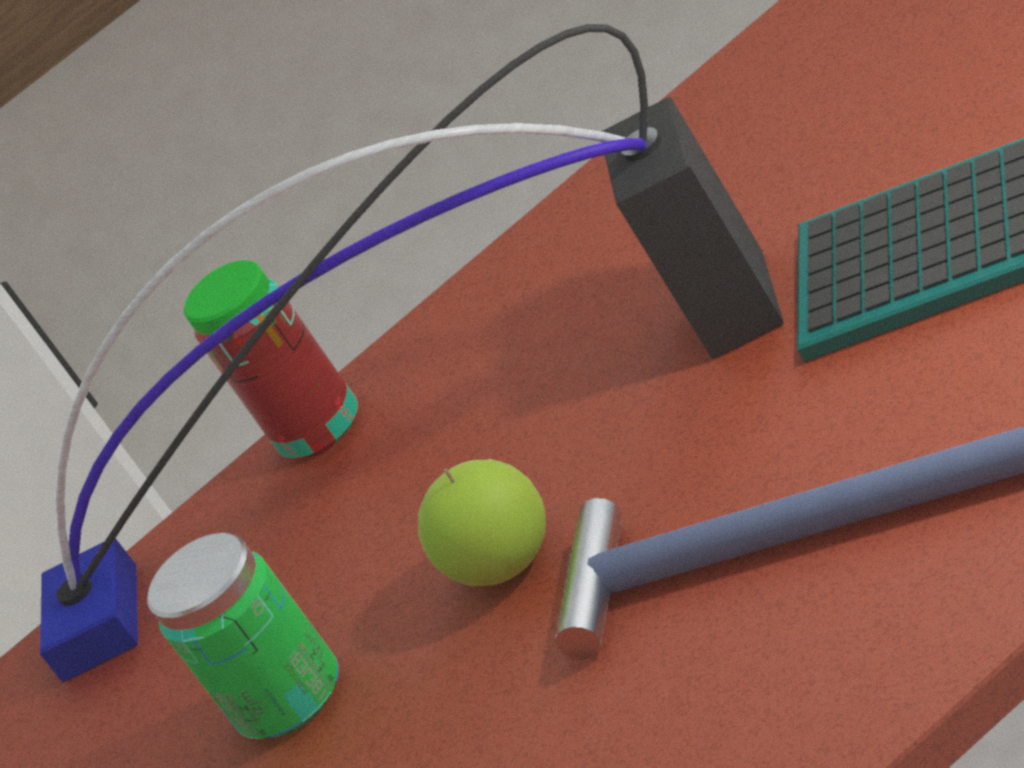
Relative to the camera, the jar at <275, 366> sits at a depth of 2.36 meters.
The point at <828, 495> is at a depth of 2.06 meters.
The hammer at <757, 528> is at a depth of 2.08 meters.
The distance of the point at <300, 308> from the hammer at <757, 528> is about 2.42 meters.
